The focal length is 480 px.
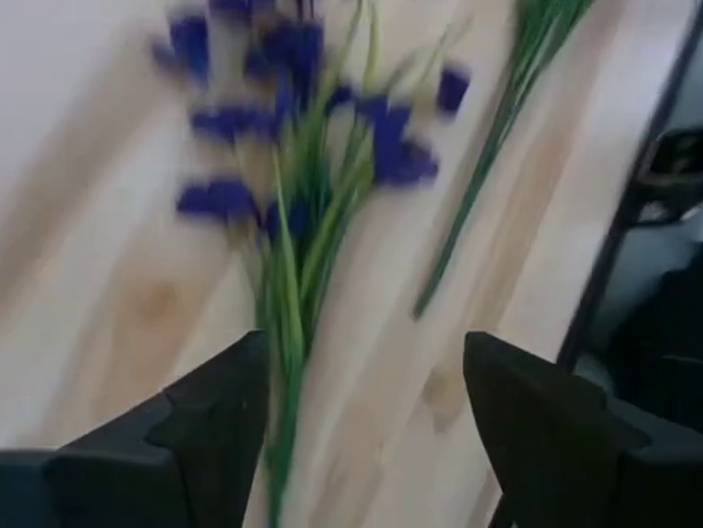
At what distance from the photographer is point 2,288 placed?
0.172 meters

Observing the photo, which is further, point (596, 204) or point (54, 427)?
point (596, 204)

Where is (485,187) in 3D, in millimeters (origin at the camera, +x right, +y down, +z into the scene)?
(80, -46, 290)

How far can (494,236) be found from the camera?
0.296 m

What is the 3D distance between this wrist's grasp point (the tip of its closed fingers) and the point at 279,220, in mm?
116

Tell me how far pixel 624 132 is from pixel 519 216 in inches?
4.84

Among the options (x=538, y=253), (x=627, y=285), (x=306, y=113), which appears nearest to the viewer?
(x=306, y=113)

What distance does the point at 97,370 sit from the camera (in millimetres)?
190

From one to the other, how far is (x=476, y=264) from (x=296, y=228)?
12.5cm

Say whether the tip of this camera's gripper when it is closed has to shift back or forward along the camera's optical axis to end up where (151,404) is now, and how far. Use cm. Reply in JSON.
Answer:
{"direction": "back", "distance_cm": 4.1}

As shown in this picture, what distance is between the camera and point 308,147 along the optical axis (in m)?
0.216

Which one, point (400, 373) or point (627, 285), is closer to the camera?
point (400, 373)

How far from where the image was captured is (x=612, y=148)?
0.348 meters

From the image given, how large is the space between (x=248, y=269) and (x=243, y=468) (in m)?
0.143

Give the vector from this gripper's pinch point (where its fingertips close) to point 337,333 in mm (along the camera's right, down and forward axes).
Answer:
(-12, 16, 136)

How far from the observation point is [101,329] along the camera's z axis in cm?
19.0

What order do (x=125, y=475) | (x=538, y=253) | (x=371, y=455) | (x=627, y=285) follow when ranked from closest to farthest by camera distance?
(x=125, y=475)
(x=371, y=455)
(x=538, y=253)
(x=627, y=285)

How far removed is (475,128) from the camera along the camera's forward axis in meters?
0.283

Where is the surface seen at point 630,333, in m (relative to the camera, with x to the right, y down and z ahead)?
(0.205, 0.051, 0.358)

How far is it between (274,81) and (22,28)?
9.9cm

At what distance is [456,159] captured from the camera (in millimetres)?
277

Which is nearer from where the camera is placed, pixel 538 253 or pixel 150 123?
pixel 150 123

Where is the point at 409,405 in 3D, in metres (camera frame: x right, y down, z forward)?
(0.033, 0.081, 0.272)

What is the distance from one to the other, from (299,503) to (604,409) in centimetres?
20.9

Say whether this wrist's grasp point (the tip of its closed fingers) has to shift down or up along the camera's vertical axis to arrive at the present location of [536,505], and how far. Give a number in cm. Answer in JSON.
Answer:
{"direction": "down", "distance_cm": 2.0}

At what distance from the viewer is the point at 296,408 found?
23.0 centimetres

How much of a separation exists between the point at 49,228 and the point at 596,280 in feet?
1.112
